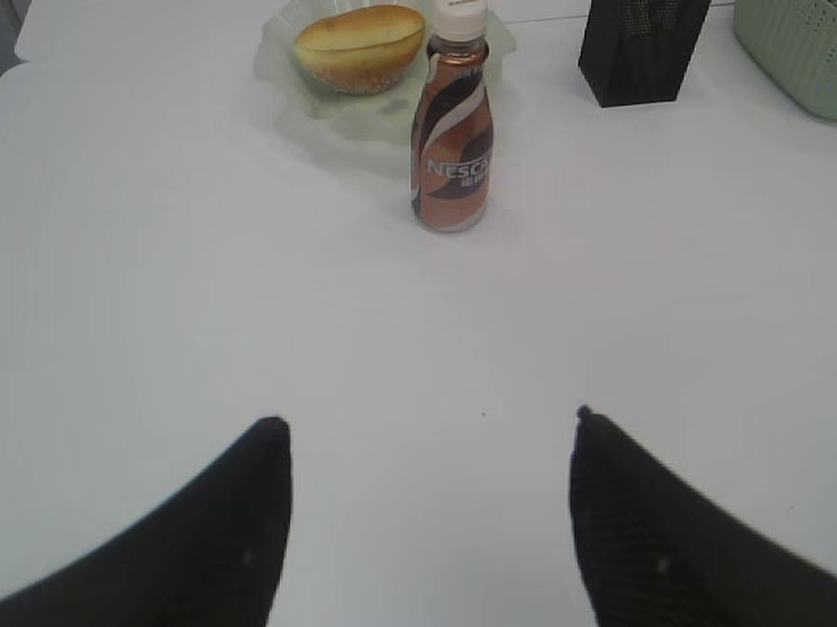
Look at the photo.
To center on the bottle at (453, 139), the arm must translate right.
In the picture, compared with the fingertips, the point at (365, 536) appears lower.
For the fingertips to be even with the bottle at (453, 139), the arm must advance 325 mm.
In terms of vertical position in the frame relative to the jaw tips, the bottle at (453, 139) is further up.
